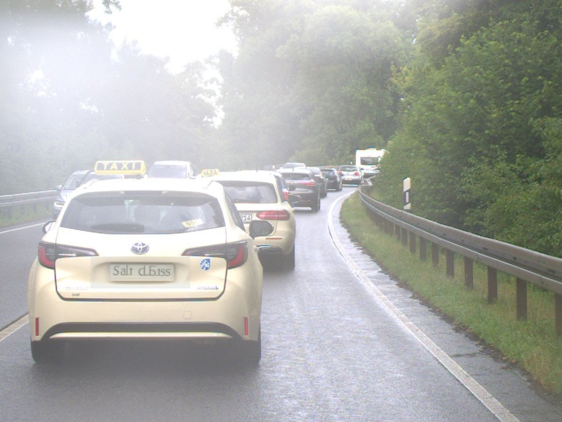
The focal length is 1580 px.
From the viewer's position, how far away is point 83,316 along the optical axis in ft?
36.3

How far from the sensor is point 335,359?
41.7ft

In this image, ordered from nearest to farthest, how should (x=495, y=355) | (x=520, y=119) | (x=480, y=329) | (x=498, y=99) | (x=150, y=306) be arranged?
(x=150, y=306), (x=495, y=355), (x=480, y=329), (x=520, y=119), (x=498, y=99)

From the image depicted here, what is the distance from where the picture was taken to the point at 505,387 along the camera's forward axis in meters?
11.0

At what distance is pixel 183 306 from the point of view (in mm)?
11037

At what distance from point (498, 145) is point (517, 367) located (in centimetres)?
1675

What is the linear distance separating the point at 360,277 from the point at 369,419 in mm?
12608

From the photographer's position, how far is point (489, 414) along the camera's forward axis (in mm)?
9892

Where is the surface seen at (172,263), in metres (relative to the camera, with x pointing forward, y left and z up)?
(11.07, 0.76, -0.36)

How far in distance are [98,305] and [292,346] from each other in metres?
2.79

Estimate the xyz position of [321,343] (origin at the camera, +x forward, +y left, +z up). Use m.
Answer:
(13.78, -0.35, -1.14)

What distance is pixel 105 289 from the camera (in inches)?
437

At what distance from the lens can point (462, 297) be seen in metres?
17.4

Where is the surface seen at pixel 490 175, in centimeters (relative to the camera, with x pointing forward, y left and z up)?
(2634, -347, 58)

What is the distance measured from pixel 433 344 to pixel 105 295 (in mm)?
3778

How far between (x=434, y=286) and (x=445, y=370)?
7082 mm

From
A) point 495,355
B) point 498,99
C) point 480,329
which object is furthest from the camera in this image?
point 498,99

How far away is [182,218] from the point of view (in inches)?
514

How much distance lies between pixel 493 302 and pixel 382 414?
8030mm

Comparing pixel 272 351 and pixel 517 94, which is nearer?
pixel 272 351

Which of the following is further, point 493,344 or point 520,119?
point 520,119

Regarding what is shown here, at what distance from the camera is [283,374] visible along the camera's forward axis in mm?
11629

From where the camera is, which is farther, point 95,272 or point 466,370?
point 466,370
